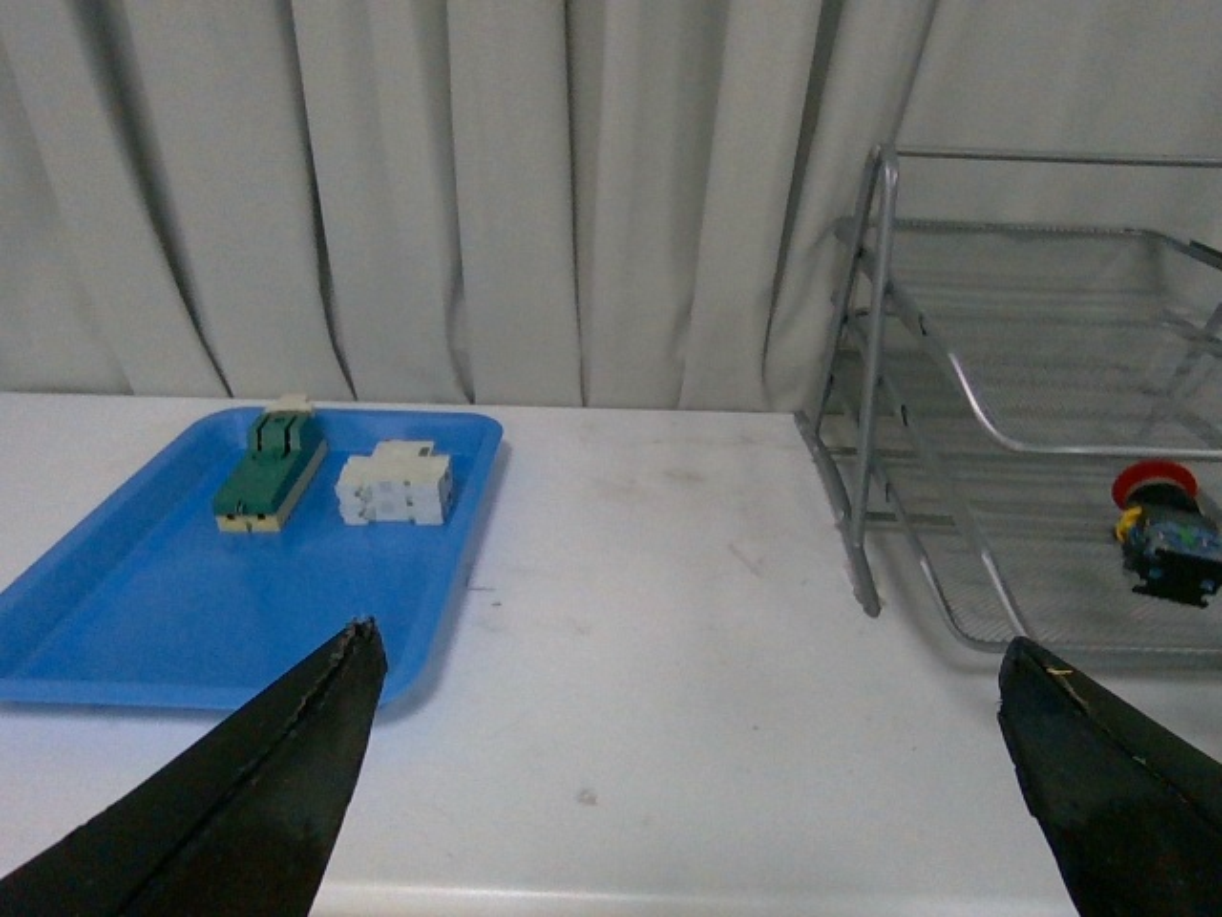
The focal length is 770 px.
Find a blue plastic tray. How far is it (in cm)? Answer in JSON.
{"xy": [149, 610], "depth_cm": 48.9}
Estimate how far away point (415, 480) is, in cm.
55.3
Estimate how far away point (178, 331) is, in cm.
70.5
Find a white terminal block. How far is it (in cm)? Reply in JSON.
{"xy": [401, 482], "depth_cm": 55.2}
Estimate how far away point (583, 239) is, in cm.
65.8
